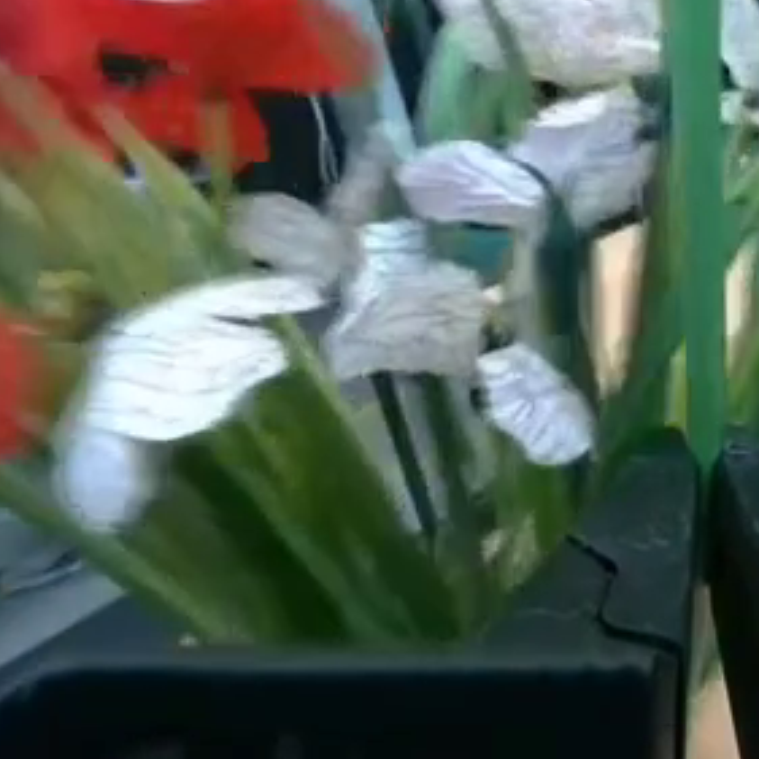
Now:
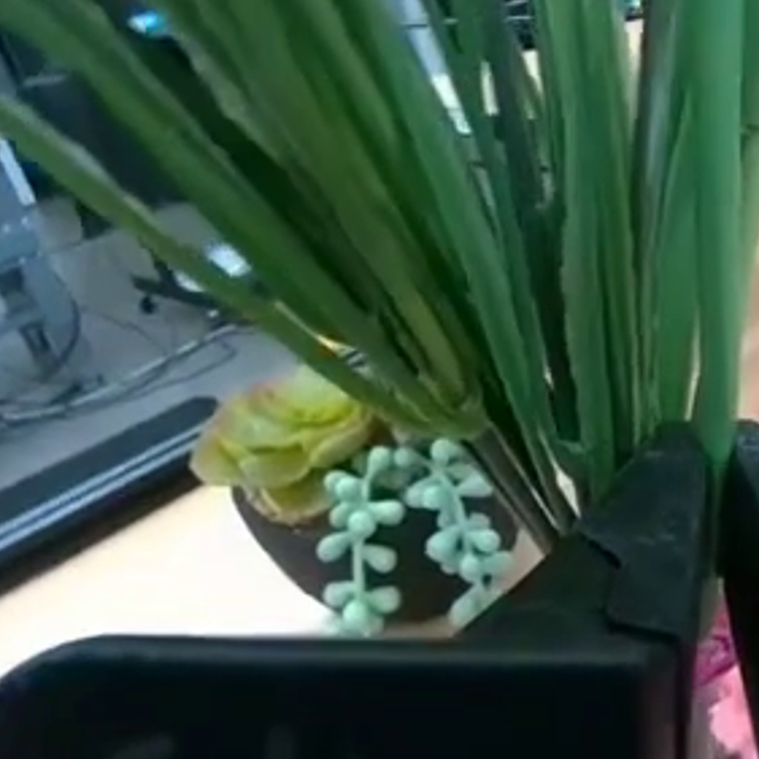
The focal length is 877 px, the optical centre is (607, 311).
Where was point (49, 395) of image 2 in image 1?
[48, 560]
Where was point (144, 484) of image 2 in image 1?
hidden
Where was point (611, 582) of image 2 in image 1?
on the gripper
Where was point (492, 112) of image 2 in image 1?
hidden
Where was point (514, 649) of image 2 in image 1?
on the gripper
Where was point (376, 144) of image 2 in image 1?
hidden
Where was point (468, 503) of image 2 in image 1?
out of view
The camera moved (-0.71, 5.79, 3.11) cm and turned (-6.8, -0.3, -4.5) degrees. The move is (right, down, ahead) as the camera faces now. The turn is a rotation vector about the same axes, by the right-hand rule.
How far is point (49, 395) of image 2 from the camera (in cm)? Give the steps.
Match in image 1: (48, 560)
Lens distortion: too large to triangulate
Estimated depth ~ 288.6 cm
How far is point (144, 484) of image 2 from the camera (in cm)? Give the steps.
Match in image 1: hidden, so can't triangulate
Estimated depth ~ 39.6 cm
